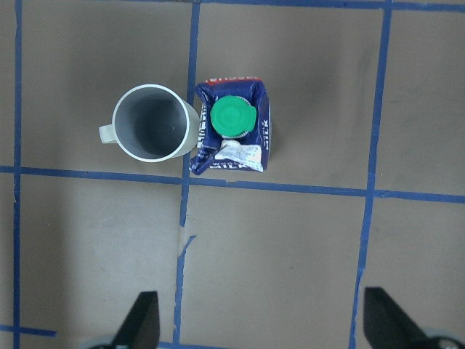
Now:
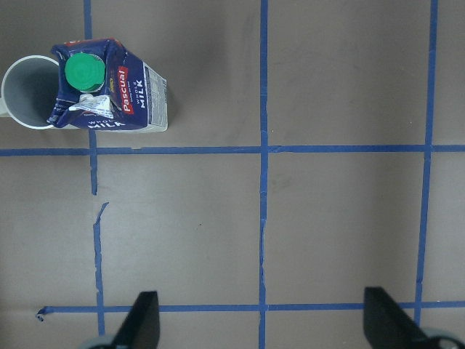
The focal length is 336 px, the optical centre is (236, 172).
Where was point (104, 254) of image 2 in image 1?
[186, 289]
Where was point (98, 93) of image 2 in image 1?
[243, 140]
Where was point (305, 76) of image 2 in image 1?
[423, 117]
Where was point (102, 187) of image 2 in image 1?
[191, 219]
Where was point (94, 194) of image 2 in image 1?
[182, 226]
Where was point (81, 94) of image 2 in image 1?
[223, 139]
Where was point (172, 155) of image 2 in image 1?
[268, 191]
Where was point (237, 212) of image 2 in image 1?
[333, 259]
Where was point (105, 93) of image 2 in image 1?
[257, 143]
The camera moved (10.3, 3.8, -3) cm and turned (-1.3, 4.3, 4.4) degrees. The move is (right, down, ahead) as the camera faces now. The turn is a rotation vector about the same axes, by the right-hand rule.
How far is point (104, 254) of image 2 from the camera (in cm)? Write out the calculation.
Same point in image 1: (186, 289)
Lens distortion: small
With the camera's turn undone = (186, 289) rotated by (1.3, -4.3, -4.4) degrees = (169, 286)
Disparity in x = 169 − 104 = 65 px
Pixels from centre = 169 − 236 = -67 px
Depth = (focal length × move right − pixels from centre × move ahead) / disparity = (336 × 10.3 − (-67) × (-3)) / 65 = (3460.8 − 201) / 65 = 3259.8 / 65 = 50.2 cm
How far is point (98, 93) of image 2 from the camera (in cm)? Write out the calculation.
Same point in image 1: (243, 140)
Lens distortion: small
With the camera's turn undone = (243, 140) rotated by (1.3, -4.3, -4.4) degrees = (215, 133)
Disparity in x = 215 − 98 = 117 px
Pixels from centre = 215 − 236 = -21 px
Depth = (focal length × move right − pixels from centre × move ahead) / disparity = (336 × 10.3 − (-21) × (-3)) / 117 = (3460.8 − 63) / 117 = 3397.8 / 117 = 29.0 cm
